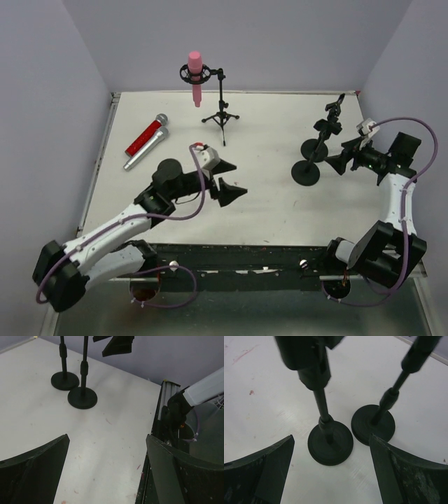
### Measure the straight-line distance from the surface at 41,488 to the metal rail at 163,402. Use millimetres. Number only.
594

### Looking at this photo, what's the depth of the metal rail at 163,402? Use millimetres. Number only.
605

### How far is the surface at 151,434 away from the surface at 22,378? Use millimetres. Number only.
531

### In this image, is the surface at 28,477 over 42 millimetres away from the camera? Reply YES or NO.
YES

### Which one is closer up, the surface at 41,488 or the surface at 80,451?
surface at 41,488

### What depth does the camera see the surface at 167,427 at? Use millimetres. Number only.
494

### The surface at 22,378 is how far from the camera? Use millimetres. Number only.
522

